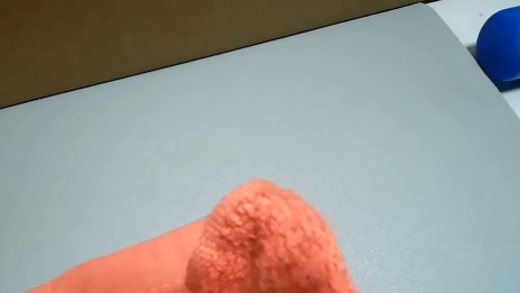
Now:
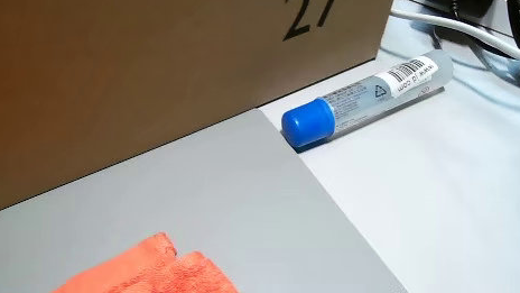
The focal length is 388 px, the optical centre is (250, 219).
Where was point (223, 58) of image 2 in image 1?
out of view
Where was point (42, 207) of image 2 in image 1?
[37, 121]
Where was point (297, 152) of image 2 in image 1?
[501, 89]
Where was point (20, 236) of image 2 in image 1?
out of view
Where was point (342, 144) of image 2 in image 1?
out of view
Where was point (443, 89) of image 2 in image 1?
out of view
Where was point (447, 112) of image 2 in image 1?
out of view
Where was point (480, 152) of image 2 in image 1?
out of view
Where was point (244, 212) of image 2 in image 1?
[406, 187]
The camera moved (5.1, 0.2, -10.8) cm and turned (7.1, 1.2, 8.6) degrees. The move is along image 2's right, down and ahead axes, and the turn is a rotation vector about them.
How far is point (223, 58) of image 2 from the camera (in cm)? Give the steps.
In image 1: out of view, so can't triangulate
Depth ≈ 23.3 cm
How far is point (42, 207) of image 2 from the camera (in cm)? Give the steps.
In image 1: (37, 121)
Lens distortion: small
With the camera's turn undone = (37, 121) rotated by (-7.1, -1.2, -8.6) degrees = (22, 203)
Parallax in x = 22 - 42 = -20 px
Pixels from centre = 22 - 250 = -228 px
Depth = (focal length · move right - pixels from centre · move ahead) / parallax = (388 · 5.1 - (-228) · (-10.8)) / (-20) = (1978.8 - 2462.4) / (-20) = -483.6 / (-20) = 24.2 cm
